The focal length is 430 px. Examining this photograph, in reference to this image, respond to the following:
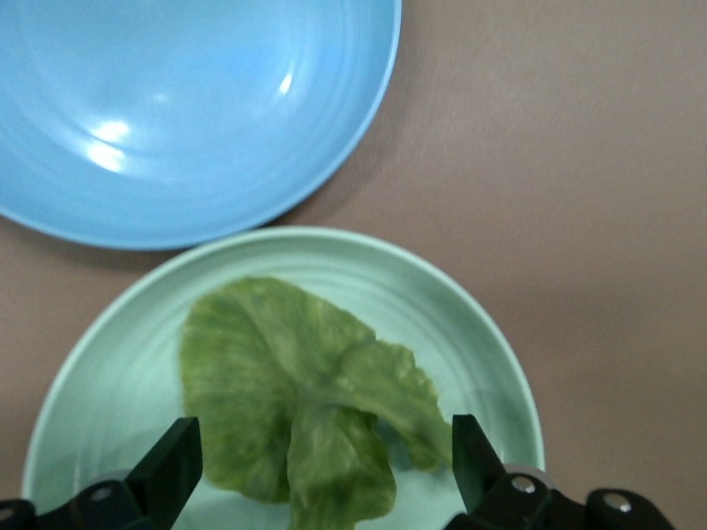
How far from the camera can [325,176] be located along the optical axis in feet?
0.55

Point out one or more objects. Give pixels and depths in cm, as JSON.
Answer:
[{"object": "lettuce", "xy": [298, 387], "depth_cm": 16.9}, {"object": "mint plate", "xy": [122, 364], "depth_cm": 17.1}]

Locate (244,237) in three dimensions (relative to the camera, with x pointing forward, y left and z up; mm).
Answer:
(162, 42, 11)

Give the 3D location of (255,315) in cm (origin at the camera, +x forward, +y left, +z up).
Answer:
(17.1, 4.0, -1.9)

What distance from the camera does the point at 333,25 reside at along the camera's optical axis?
0.593 ft

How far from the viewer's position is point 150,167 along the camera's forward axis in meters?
0.18

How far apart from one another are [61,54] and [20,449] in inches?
6.60

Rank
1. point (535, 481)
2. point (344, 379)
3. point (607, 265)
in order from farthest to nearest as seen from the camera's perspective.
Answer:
1. point (607, 265)
2. point (344, 379)
3. point (535, 481)

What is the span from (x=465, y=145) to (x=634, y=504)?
0.15 m

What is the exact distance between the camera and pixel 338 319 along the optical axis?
0.583ft

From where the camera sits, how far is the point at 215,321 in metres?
0.17

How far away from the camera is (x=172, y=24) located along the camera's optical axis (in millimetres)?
179

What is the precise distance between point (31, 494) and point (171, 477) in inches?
2.59

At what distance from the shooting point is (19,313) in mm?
181

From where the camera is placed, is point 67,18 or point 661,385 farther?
point 661,385

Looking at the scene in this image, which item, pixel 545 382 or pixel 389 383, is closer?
pixel 389 383

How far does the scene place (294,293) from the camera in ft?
0.58

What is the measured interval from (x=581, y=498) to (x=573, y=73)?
208 millimetres
